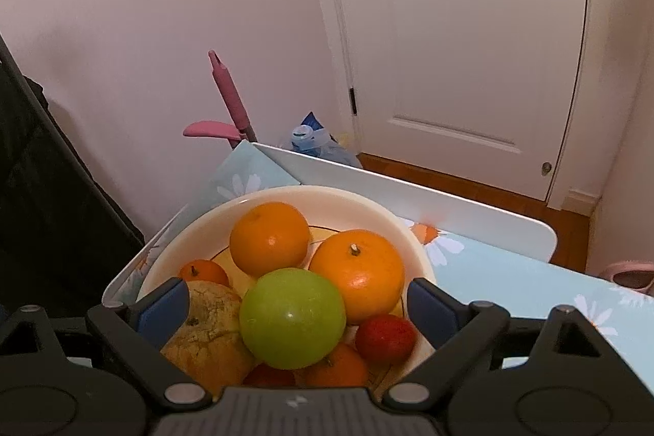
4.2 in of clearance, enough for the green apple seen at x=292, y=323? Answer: Yes
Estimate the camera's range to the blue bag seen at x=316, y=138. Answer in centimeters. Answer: 93.1 cm
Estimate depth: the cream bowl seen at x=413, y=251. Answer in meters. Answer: 0.240 m
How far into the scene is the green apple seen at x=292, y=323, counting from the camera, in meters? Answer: 0.179 m
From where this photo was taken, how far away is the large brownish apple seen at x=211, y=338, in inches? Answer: 7.5 in
